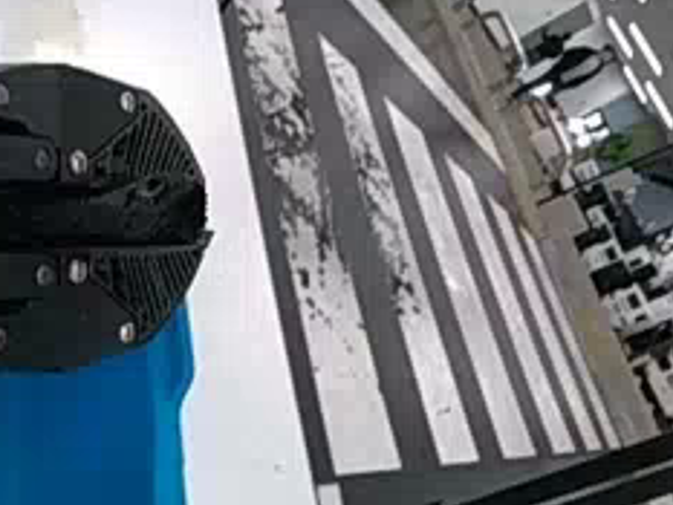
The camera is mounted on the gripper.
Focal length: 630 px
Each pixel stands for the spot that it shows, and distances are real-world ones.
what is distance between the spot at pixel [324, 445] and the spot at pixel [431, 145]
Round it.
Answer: About 3.0 metres
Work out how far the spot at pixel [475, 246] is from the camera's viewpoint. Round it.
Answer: About 4.2 metres
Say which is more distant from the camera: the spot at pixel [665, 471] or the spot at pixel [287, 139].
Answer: The spot at pixel [287, 139]
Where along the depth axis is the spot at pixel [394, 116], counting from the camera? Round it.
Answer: About 3.9 metres
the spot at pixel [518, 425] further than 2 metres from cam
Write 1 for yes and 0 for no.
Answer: 1
